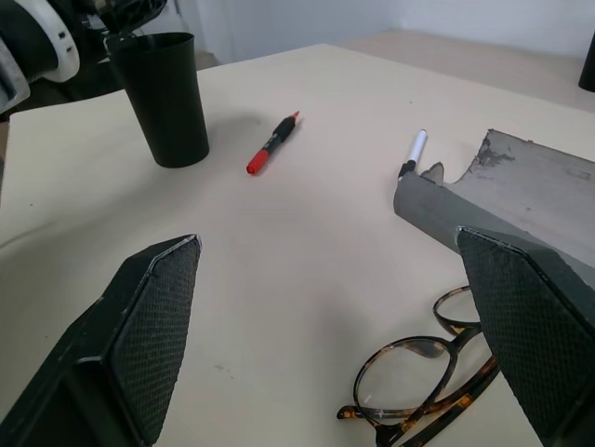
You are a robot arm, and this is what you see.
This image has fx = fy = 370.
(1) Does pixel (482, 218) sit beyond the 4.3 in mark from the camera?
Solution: yep
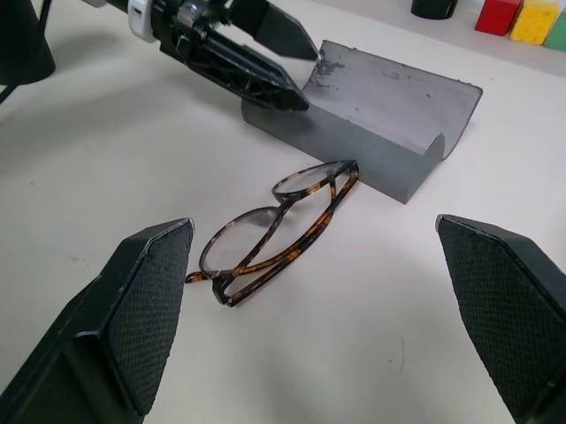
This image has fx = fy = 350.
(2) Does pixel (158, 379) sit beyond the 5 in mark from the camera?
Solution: nope
